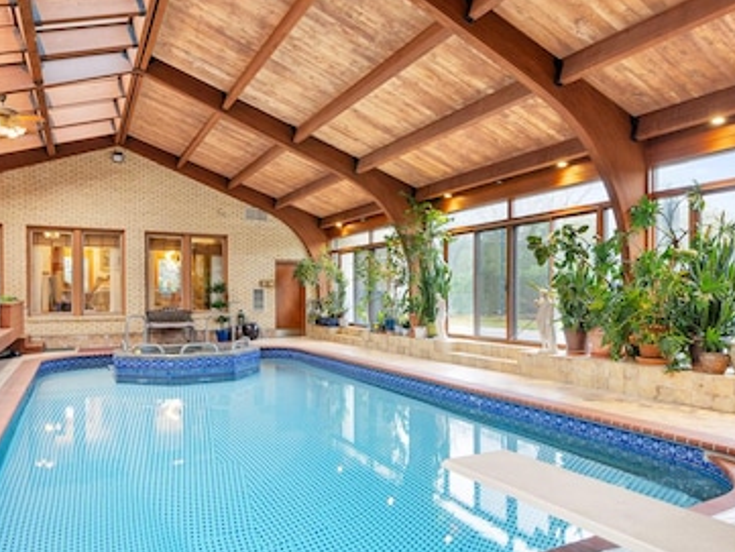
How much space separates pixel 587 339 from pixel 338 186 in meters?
6.13

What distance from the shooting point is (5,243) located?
10893mm

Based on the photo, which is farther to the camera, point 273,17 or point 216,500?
point 273,17

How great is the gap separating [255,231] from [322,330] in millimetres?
2840

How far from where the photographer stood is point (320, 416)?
5.80 metres

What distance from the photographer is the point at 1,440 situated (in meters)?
4.15

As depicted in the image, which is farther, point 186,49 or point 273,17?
point 186,49

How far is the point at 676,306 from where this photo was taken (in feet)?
17.9

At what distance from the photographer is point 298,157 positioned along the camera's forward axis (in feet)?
34.0

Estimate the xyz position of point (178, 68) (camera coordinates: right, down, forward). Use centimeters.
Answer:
(-273, -298, 826)

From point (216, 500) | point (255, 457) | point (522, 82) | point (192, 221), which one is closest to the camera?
point (216, 500)

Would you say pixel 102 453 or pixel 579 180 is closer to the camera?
pixel 102 453

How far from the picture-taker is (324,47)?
662 cm

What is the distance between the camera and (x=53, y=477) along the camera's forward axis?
382 cm

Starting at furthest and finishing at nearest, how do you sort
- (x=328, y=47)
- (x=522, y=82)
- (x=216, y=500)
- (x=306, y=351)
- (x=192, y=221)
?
(x=192, y=221) → (x=306, y=351) → (x=328, y=47) → (x=522, y=82) → (x=216, y=500)

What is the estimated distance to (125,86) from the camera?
919cm

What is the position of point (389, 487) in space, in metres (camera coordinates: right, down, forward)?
(0.15, 1.42, 3.65)

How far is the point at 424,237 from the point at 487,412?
4164mm

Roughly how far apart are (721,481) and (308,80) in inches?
249

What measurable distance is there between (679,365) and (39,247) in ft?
37.3

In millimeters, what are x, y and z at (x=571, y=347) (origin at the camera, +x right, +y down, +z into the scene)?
(2515, 892, 6831)

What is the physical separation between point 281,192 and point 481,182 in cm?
541

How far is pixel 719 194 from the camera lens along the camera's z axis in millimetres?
5967
